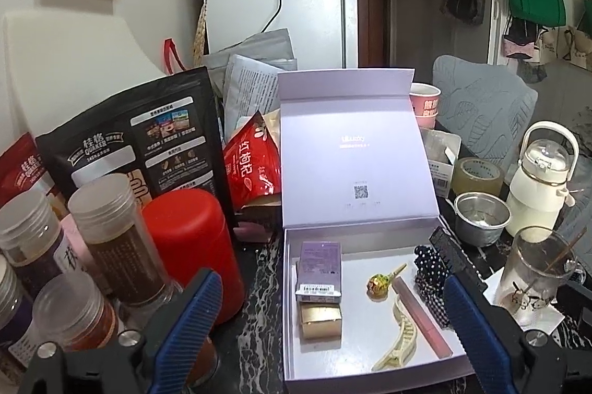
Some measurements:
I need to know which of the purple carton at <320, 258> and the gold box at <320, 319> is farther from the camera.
The purple carton.
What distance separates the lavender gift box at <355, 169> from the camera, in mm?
465 mm.
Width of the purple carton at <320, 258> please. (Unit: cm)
5.0 cm.
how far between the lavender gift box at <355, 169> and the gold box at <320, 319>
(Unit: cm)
22.6 cm.
